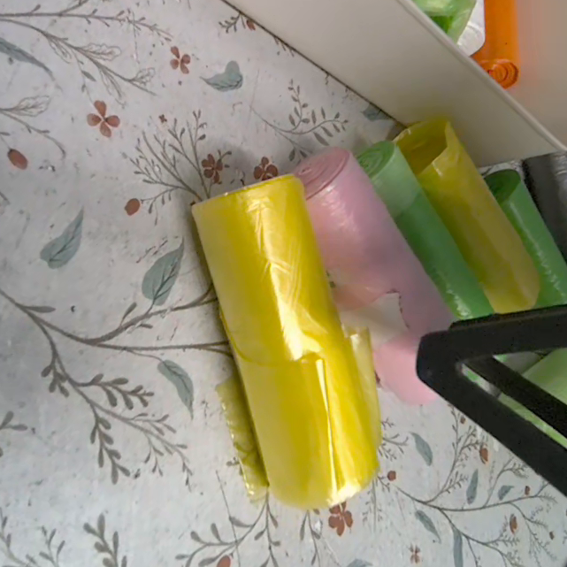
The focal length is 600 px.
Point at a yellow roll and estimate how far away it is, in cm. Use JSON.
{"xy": [305, 363], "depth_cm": 24.3}
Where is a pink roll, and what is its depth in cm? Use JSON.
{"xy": [371, 261], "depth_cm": 28.7}
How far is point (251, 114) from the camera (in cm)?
31.0
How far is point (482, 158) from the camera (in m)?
0.422
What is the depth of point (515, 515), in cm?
42.3
